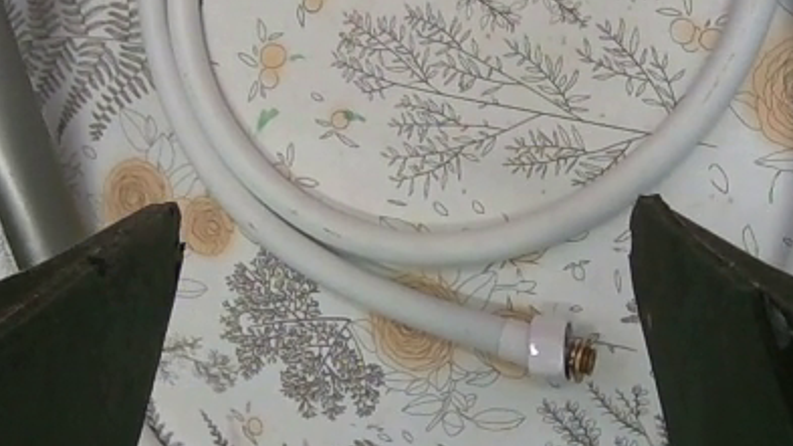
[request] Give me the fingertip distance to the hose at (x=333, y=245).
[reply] around 182 mm
